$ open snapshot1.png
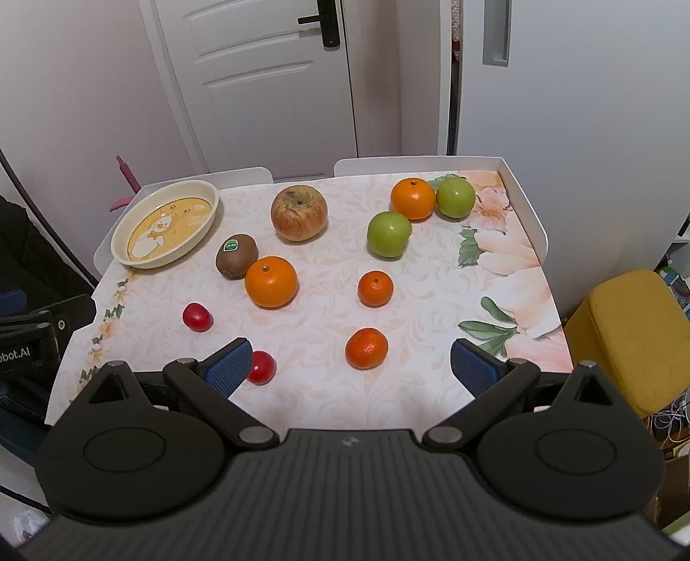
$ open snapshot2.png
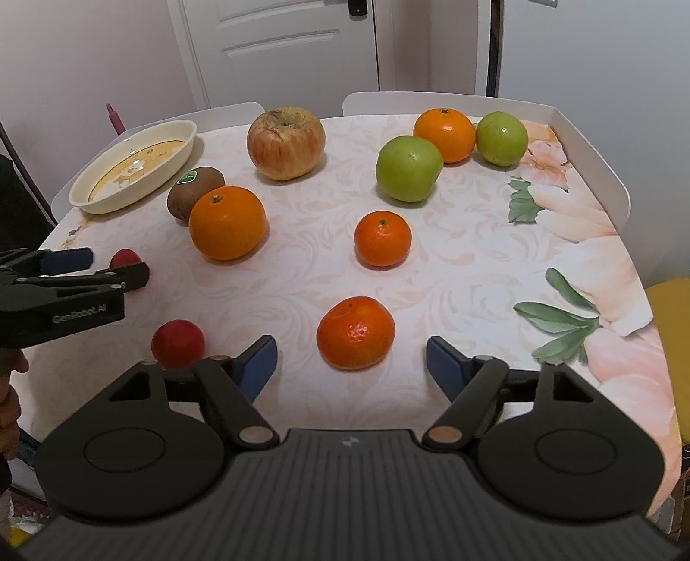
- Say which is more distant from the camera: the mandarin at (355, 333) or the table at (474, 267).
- the table
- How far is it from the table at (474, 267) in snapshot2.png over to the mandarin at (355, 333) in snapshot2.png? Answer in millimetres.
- 102 mm
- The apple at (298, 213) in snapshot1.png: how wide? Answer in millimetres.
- 71 mm
